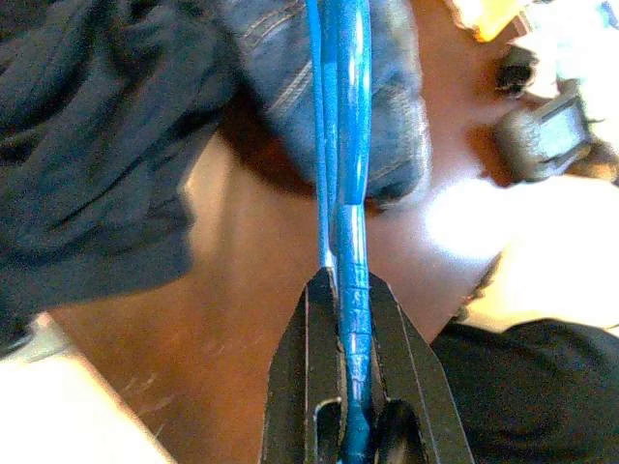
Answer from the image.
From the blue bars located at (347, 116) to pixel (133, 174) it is 19.3 cm.
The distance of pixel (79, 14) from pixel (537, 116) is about 46.1 cm.
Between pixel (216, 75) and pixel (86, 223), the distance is 12.3 cm.
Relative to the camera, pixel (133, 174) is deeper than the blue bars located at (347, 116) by 15.6 cm.
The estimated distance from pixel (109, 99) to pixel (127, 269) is 10.0 cm.
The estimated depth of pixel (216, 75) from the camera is 25.7 cm.
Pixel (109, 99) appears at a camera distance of 21.0 cm.
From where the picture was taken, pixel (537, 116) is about 45.5 cm away.
